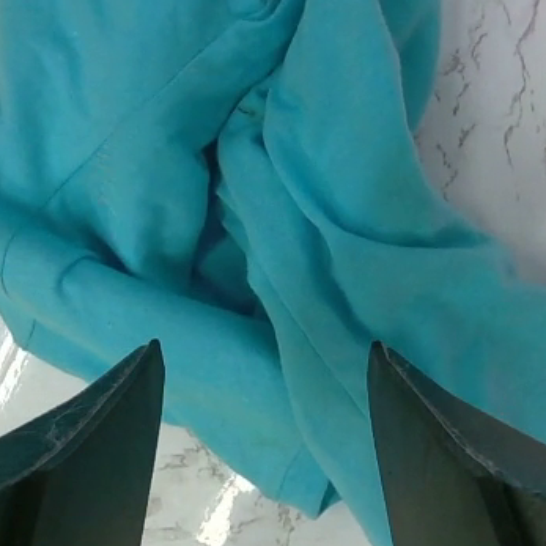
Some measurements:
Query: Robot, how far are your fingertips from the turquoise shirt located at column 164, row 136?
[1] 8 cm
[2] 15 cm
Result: [1] 8 cm
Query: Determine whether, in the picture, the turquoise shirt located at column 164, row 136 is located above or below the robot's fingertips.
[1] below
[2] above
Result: [2] above
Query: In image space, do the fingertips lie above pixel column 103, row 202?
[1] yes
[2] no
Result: [2] no
